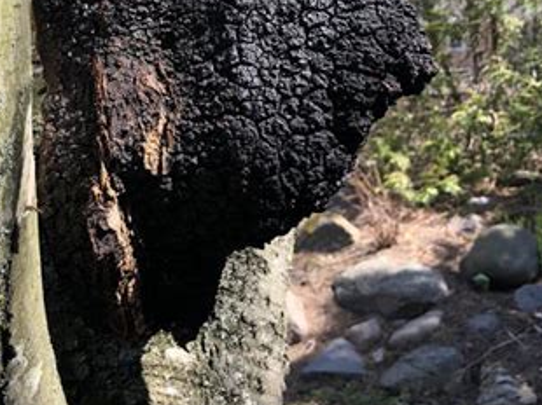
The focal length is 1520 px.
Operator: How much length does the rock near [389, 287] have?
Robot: 34 centimetres.
